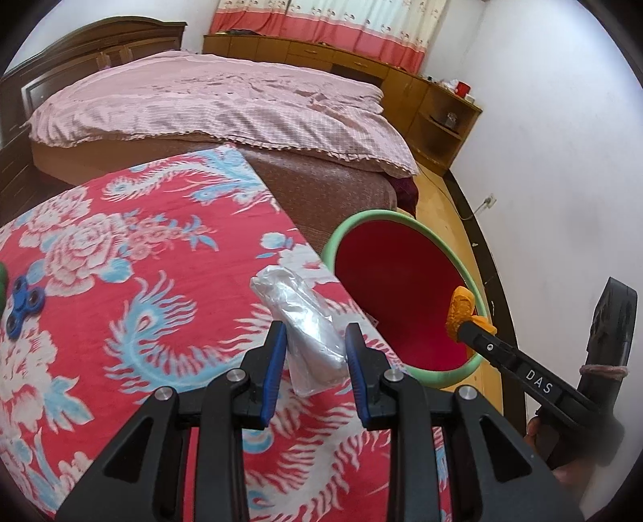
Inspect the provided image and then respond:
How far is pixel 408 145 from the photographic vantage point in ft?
6.887

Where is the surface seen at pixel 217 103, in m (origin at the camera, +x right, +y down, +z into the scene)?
(-0.302, -0.483, 0.575)

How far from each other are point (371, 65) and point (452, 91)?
2.955 ft

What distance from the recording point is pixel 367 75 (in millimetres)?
2066

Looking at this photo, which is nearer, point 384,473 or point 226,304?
point 384,473

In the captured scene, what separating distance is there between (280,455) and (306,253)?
176 millimetres

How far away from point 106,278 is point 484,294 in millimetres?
1490

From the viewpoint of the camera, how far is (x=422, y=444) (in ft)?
0.146

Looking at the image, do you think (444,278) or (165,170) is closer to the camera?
(165,170)

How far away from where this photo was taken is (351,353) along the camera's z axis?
95 millimetres

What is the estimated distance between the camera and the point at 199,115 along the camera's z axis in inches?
21.78

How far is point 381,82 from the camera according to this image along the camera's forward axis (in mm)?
2080

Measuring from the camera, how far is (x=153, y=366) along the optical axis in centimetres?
13.5

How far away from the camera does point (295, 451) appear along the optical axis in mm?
126

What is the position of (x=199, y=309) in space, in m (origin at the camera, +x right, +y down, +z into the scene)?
(-0.092, 0.034, 0.173)

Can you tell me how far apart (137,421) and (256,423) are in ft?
0.123

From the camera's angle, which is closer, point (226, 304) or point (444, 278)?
point (226, 304)
